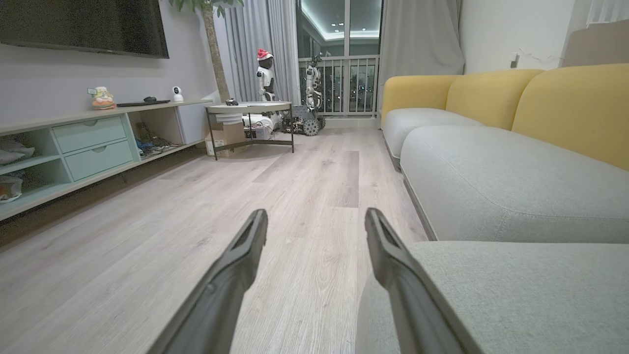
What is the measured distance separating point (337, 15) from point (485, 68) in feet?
7.292

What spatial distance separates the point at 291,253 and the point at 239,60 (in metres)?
3.236

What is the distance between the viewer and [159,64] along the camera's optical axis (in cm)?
220.7

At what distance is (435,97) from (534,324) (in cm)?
266.0

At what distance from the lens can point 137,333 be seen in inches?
25.69

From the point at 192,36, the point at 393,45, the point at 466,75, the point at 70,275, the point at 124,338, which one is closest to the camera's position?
the point at 124,338

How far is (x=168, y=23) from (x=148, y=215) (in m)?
1.979

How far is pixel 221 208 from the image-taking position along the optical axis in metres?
1.332

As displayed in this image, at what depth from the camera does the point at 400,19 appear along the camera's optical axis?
10.280ft

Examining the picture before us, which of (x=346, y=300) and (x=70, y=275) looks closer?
(x=346, y=300)

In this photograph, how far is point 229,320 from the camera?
0.257 ft

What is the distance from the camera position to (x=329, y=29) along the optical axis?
3646 millimetres

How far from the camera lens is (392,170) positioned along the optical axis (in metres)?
1.811

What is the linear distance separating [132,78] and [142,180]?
0.853m

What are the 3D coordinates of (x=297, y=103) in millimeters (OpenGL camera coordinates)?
(-264, 1140, -3766)

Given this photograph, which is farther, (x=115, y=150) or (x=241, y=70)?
(x=241, y=70)

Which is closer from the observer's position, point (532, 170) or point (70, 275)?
point (532, 170)

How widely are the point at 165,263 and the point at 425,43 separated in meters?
3.529

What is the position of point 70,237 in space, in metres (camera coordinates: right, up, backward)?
(-1.132, -0.277, -1.114)

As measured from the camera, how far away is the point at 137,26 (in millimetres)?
1875

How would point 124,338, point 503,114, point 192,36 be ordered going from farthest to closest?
1. point 192,36
2. point 503,114
3. point 124,338

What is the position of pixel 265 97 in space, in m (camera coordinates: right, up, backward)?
(-0.668, 1.105, -3.379)

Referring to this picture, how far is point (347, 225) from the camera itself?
1130mm
